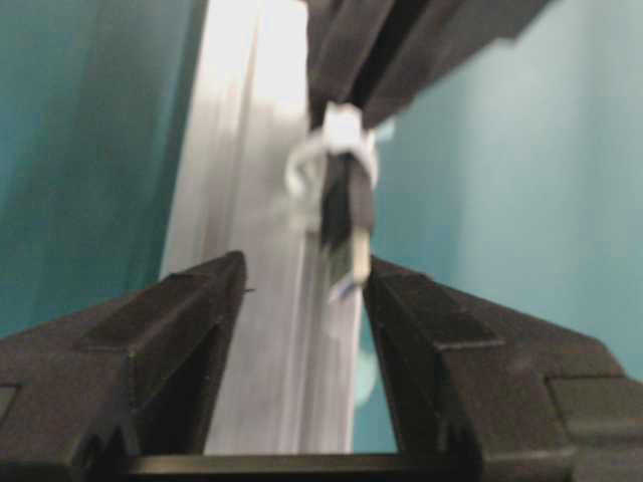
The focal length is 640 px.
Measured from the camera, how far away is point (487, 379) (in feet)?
0.259

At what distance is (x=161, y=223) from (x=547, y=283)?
0.444ft

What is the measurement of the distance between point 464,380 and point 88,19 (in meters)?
0.212

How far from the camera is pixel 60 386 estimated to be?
0.257 ft

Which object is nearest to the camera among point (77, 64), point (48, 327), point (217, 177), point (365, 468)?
point (365, 468)

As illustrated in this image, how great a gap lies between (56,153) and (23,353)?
14.9cm

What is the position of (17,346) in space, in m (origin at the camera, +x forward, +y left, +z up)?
(0.088, 0.040, -0.015)

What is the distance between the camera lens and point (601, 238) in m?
0.232

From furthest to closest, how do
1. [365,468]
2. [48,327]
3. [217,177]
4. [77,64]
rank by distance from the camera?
[77,64], [217,177], [48,327], [365,468]

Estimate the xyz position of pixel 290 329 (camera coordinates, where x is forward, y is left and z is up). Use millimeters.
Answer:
(188, 5, -27)

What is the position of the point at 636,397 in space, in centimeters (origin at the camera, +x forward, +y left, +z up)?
(7.4, -3.8, -1.9)

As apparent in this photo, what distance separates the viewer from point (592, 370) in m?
0.080

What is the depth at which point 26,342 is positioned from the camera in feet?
0.293

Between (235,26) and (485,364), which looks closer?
(485,364)

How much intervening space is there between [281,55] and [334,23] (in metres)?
0.084

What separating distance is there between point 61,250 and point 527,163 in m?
0.168

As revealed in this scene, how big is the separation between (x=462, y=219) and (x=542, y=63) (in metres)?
0.076

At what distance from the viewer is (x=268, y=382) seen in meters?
0.182

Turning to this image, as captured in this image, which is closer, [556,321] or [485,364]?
[485,364]

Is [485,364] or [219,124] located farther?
[219,124]

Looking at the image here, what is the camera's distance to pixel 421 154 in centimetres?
23.5

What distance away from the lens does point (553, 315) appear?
22.1 cm

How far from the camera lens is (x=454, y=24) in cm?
12.9
